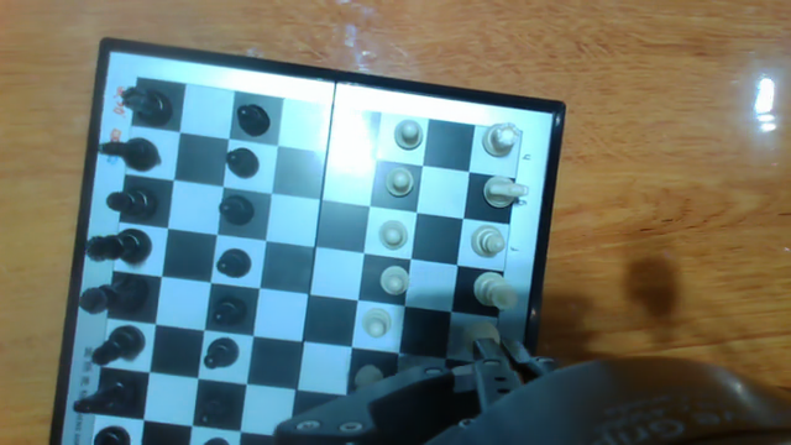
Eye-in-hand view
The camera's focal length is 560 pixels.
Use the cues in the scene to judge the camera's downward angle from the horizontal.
Approximately 89 degrees
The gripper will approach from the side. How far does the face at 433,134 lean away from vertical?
Approximately 88 degrees
